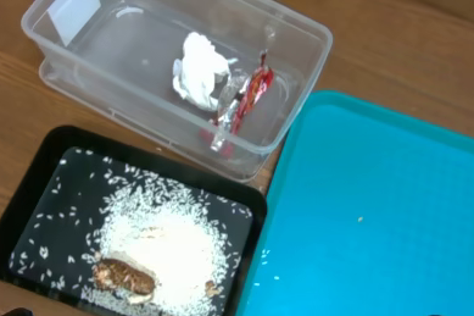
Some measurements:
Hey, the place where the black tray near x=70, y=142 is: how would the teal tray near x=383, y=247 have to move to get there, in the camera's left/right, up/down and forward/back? left: 38.2 centimeters / up: 12.8 centimeters / forward: 0.1 centimeters
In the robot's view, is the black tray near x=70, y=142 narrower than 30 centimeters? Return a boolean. true
